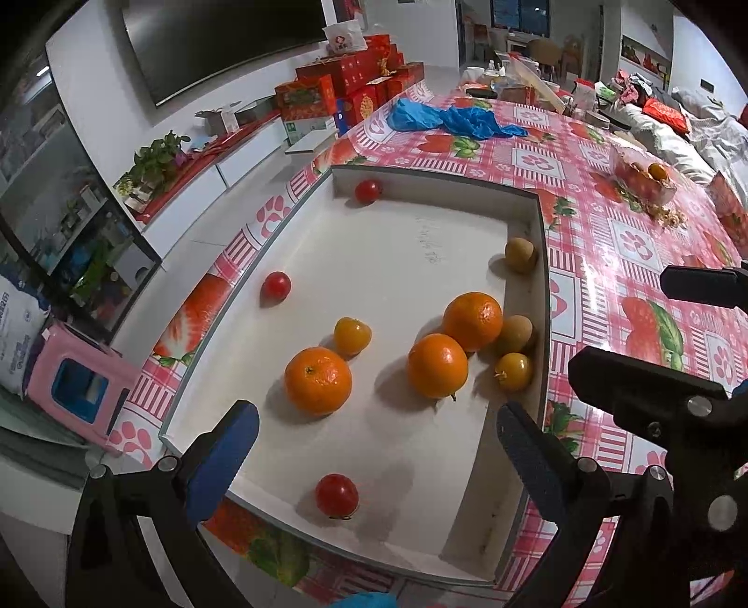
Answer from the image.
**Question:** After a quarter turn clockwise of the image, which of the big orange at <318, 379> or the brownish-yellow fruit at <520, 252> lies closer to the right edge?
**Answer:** The brownish-yellow fruit.

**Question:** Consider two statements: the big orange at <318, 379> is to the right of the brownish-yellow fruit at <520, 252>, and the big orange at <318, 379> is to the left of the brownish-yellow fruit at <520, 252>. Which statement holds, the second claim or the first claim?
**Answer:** The second claim.

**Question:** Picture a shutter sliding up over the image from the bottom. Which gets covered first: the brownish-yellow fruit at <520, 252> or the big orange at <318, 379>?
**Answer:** The big orange.

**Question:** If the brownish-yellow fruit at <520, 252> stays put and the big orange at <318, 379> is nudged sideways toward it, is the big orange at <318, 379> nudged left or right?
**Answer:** Right.

